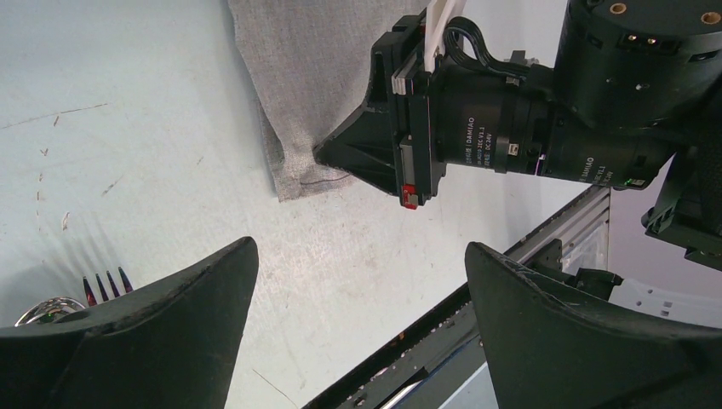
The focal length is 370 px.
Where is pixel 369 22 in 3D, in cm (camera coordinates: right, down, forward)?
(0.6, -16.8, 33.3)

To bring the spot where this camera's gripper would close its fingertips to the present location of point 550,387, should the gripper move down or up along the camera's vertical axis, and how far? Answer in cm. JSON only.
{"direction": "down", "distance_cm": 2.3}

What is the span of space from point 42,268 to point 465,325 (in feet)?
1.497

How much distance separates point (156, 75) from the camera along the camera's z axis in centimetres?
24.3

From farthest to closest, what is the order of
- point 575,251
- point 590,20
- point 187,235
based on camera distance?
1. point 575,251
2. point 187,235
3. point 590,20

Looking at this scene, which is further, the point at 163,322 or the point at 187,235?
the point at 187,235

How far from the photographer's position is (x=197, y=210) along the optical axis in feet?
0.897

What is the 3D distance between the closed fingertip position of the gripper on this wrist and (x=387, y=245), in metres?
0.250

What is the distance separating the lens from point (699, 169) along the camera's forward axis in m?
0.149

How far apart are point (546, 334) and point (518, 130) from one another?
0.415ft

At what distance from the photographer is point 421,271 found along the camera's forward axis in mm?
436

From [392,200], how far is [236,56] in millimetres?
202

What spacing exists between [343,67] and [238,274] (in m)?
0.247

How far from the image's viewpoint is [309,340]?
1.161 ft

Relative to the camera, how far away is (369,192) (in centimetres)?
36.9

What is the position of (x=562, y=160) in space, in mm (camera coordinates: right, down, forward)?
(99, -23, 181)

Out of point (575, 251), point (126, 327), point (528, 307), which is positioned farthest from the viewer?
point (575, 251)

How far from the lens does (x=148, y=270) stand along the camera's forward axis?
0.260m

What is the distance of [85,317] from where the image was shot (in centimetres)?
7.3

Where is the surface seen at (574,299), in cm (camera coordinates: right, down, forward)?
(5.0, 2.2, 8.6)

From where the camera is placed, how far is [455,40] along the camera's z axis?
21.1 centimetres

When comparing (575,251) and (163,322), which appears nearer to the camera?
(163,322)

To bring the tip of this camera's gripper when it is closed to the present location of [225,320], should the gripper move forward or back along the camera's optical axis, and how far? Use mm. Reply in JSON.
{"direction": "back", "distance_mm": 33}

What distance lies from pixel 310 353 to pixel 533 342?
30.4 centimetres

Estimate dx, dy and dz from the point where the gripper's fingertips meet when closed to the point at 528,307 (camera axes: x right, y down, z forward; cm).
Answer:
(4.4, 0.8, -5.7)

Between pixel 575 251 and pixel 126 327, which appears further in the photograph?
pixel 575 251

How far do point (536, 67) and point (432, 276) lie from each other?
30.8 cm
